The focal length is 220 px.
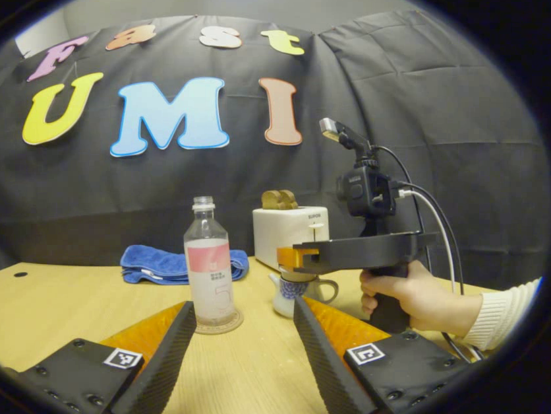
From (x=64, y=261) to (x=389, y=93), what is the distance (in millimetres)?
1314

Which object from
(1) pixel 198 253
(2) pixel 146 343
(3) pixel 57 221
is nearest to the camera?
(2) pixel 146 343

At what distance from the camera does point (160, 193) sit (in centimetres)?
53.9

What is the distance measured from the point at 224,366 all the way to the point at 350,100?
95.0 centimetres

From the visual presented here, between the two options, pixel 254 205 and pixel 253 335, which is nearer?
pixel 253 335

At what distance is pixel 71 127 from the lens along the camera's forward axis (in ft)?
1.29

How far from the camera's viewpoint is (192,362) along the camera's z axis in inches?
7.25

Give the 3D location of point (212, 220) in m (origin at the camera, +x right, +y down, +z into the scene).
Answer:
(-0.090, 0.023, 0.291)

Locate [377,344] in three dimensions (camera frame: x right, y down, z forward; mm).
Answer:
(52, 71, 71)

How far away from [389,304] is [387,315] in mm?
16

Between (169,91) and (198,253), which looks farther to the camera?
(169,91)

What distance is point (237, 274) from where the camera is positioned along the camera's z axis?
19.12 inches

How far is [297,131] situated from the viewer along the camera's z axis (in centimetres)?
71.2

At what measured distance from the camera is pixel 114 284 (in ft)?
1.27

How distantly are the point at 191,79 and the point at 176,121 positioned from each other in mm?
201

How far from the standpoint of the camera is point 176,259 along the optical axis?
545 mm

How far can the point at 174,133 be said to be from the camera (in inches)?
21.60

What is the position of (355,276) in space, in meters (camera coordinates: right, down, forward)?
(0.206, 0.192, 0.473)

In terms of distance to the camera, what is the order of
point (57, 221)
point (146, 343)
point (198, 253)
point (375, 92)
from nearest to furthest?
point (146, 343) < point (198, 253) < point (57, 221) < point (375, 92)

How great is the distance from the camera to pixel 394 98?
1.793ft

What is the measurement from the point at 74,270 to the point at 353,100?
1230 mm

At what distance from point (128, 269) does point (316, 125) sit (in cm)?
82.5

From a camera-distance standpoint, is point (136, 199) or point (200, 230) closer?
point (200, 230)
